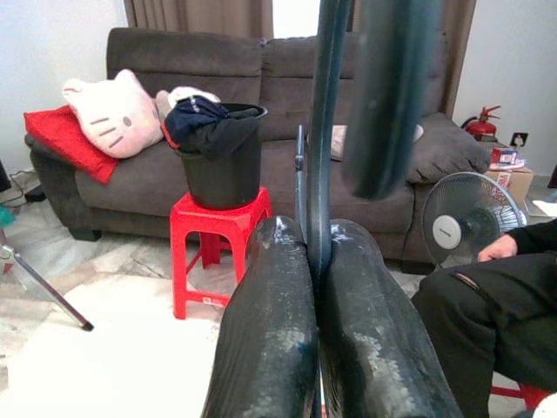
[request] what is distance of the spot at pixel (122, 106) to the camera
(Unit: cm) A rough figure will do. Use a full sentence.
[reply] The range from the camera to the spot at pixel (122, 106) is 147 cm.
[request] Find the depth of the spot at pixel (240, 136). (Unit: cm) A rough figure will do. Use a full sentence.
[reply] Measured from the camera, the spot at pixel (240, 136) is 100 cm away.
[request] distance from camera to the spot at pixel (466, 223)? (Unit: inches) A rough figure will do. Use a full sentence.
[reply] The distance from the camera to the spot at pixel (466, 223) is 43 in.
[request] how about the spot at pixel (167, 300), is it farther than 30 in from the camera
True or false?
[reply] true
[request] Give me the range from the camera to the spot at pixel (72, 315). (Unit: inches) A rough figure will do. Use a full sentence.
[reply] From the lens, the spot at pixel (72, 315) is about 46 in away.
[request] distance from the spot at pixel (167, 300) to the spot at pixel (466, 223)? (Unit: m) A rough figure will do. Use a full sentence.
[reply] As the crow flies, the spot at pixel (167, 300) to the spot at pixel (466, 223) is 1.06 m.
